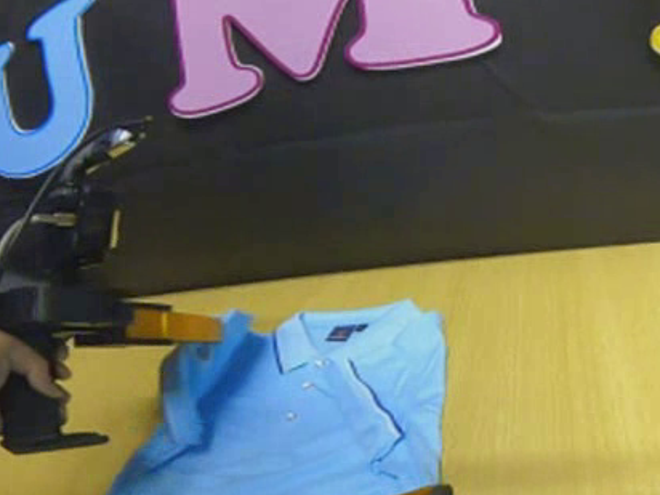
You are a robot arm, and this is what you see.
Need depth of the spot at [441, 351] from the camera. 18.1 inches
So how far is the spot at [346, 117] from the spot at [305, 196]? 5.7 inches
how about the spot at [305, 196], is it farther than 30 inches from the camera nope
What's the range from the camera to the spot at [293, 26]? 19.4 inches
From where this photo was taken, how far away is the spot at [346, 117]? 22.0 inches
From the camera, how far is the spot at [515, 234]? 23.6 inches
